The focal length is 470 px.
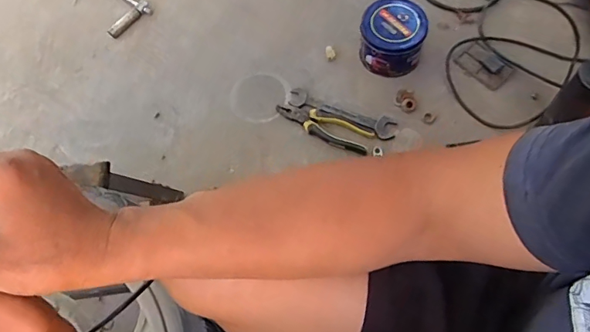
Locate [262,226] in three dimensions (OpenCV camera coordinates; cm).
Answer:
(-2.3, 4.3, 33.8)

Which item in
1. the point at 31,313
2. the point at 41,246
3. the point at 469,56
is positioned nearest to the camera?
the point at 41,246

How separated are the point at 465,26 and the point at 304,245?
72.3 cm

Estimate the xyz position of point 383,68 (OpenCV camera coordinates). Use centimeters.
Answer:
(16.7, -18.5, 87.0)

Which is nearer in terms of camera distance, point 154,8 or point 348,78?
point 348,78

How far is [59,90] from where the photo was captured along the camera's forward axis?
3.160 feet

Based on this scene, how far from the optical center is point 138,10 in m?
0.993

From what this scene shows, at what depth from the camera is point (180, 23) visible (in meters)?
1.001

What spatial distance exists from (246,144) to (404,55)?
333mm

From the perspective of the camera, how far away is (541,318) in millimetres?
320

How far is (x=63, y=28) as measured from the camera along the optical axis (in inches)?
39.61

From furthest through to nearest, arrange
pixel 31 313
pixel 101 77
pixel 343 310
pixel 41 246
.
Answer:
pixel 101 77 → pixel 343 310 → pixel 31 313 → pixel 41 246

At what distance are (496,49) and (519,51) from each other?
0.039 m

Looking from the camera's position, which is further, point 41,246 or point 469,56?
point 469,56

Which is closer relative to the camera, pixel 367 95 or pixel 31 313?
pixel 31 313

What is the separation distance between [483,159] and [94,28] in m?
0.917

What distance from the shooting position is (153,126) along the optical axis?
911mm

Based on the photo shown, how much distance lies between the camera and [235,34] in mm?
998

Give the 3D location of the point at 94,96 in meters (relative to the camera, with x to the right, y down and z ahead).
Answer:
(-0.411, -0.142, 0.954)

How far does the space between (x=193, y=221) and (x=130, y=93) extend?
2.297 ft

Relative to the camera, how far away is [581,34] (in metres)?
0.850

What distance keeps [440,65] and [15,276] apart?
0.791m

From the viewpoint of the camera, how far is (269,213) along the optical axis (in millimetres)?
339
